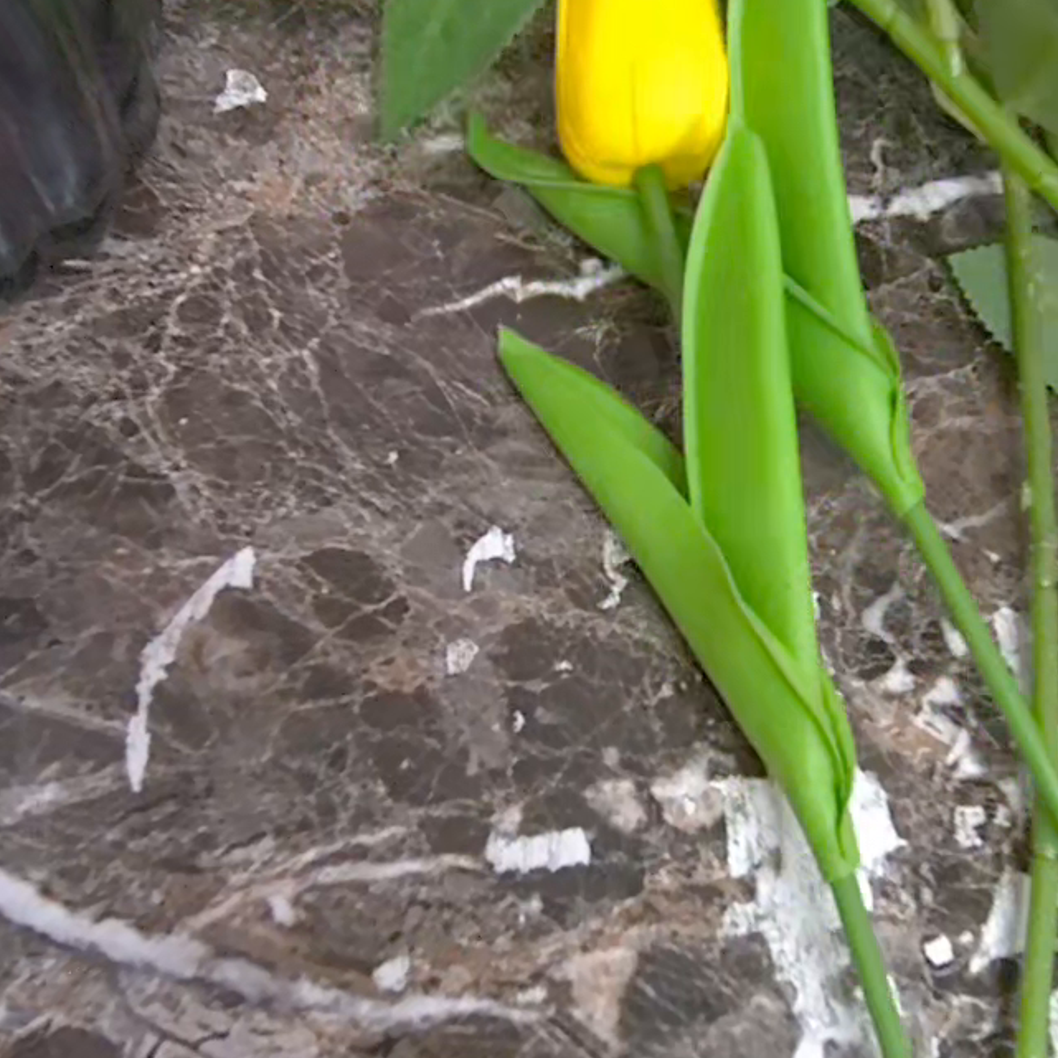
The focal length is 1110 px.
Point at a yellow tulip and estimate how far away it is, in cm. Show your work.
Pixel: (639, 63)
Edges: (557, 50), (723, 50)
Span in the image = 723 - 557 = 166 px
Actual span ≈ 3.1 cm
Depth = focal length × actual span / span in the image = 1110 × 3.1 / 166 = 20.7 cm
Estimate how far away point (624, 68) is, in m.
0.202
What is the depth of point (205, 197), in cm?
21.3
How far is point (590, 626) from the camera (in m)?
0.206
